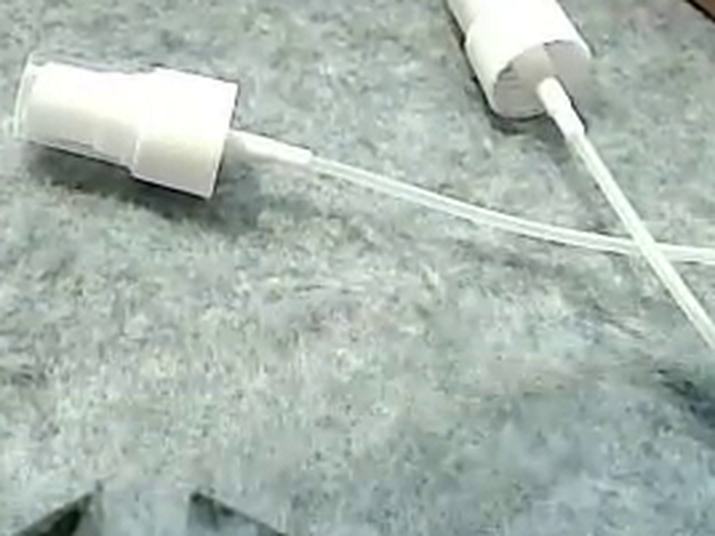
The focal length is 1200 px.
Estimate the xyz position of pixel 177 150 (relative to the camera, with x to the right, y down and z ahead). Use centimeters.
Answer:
(-3.4, -2.2, 22.7)

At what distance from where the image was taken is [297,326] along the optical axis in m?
0.228

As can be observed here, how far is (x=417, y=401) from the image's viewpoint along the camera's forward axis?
224 mm

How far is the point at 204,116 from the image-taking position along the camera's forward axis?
0.227 m

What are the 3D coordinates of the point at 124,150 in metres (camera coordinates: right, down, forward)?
(-0.045, -0.023, 0.229)

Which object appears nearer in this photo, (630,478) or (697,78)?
(630,478)

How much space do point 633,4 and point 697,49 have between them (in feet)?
0.063

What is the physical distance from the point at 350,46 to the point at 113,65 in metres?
0.055

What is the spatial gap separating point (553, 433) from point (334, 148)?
0.249ft

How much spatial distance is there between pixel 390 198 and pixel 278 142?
26 mm

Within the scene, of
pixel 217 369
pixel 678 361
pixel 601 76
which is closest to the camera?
pixel 217 369

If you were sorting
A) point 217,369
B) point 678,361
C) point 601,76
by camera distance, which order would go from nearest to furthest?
point 217,369, point 678,361, point 601,76

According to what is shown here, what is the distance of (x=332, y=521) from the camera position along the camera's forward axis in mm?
205

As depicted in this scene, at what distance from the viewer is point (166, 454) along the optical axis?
0.205 metres

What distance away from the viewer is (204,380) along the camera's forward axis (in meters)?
0.216

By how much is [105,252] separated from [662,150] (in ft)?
0.421

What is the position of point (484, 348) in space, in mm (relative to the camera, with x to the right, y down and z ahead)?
(24, 15, 235)

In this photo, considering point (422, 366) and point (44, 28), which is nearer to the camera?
point (422, 366)

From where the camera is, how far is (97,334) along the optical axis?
21.6cm

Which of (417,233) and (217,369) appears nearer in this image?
(217,369)

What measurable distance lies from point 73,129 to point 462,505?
0.331ft

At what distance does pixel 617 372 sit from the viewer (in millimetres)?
239

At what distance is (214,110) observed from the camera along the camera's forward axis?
228 mm
